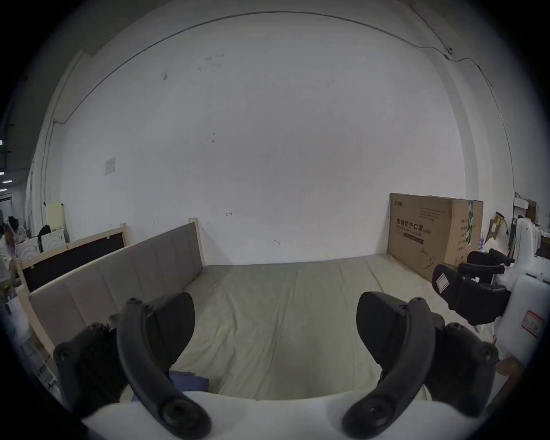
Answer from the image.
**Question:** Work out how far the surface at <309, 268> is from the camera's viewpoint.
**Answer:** 41.6 in

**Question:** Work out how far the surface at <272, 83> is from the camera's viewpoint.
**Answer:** 37.6 in

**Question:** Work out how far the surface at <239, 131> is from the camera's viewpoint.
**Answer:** 40.5 in

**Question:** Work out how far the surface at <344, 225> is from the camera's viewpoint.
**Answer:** 44.5 in

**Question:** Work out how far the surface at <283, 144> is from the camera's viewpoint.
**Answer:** 41.1 in

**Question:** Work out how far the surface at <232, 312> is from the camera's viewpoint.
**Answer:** 25.2 in

